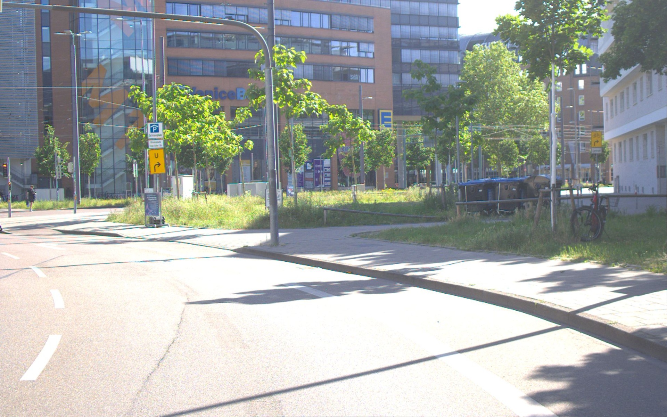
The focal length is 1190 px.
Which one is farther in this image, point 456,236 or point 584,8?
point 456,236

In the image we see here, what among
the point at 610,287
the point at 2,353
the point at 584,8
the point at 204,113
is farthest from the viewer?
the point at 204,113

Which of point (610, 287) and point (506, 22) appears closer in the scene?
point (610, 287)

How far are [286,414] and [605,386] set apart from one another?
8.34ft

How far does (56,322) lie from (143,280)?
6122mm

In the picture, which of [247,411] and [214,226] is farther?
[214,226]

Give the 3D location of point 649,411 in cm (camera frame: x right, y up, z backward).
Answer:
(212, -137, -794)

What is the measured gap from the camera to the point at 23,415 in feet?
26.1

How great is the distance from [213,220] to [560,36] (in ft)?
71.8

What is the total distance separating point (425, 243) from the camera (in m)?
25.8

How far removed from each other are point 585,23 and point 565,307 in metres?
11.2

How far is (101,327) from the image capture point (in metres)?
13.0

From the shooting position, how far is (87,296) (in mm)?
16834

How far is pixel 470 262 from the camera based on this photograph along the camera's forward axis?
2021 centimetres

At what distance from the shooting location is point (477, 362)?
33.0ft

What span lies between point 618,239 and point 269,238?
443 inches

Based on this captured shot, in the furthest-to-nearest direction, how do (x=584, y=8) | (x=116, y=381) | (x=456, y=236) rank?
(x=456, y=236), (x=584, y=8), (x=116, y=381)

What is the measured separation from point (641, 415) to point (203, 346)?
474 centimetres

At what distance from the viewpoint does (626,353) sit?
10.5 metres

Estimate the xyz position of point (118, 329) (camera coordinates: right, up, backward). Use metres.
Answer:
(-2.27, -1.33, -12.69)

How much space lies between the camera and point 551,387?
29.5ft

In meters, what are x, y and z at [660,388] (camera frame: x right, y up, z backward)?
(2.42, -1.34, -8.74)

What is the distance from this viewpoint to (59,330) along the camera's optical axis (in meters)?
12.7
